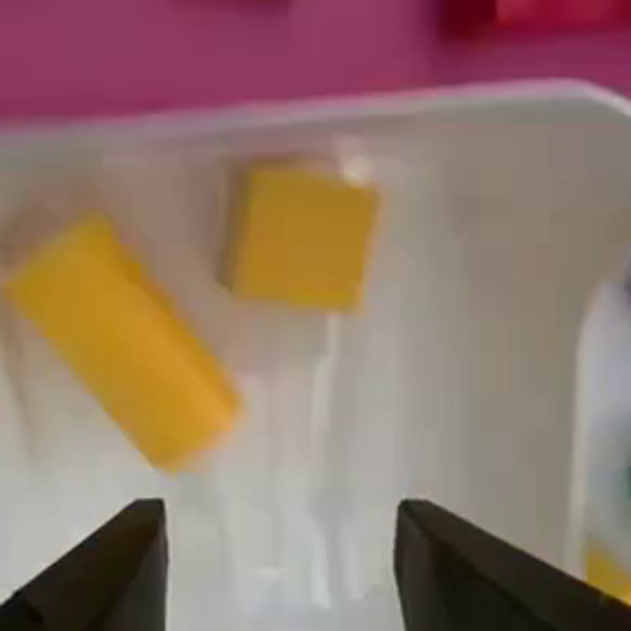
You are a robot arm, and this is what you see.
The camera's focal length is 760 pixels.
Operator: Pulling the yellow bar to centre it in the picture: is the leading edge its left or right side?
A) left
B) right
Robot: B) right
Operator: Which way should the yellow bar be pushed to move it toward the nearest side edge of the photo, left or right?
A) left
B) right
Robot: A) left
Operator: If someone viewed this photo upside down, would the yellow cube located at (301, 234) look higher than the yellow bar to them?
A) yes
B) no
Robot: B) no
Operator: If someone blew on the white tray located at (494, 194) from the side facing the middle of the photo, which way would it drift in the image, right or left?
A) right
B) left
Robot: A) right
